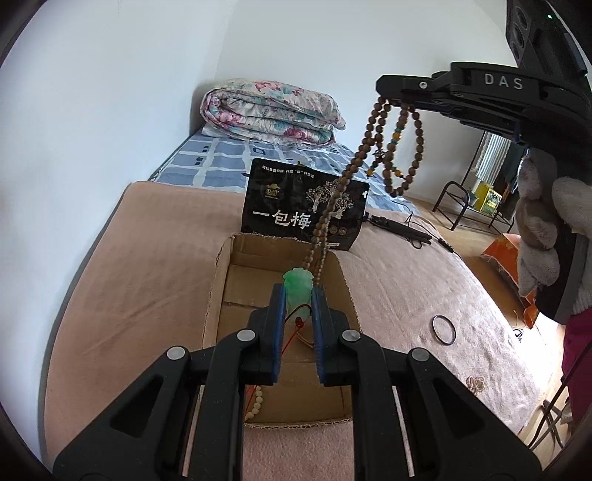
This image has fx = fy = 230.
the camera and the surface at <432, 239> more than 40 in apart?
No.
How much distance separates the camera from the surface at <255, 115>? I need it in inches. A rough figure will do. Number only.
39
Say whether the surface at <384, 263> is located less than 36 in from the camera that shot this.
Yes.
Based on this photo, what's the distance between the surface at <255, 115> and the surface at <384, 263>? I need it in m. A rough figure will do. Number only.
0.91
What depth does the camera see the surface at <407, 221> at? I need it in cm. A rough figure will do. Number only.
70
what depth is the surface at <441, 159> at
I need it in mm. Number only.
1894
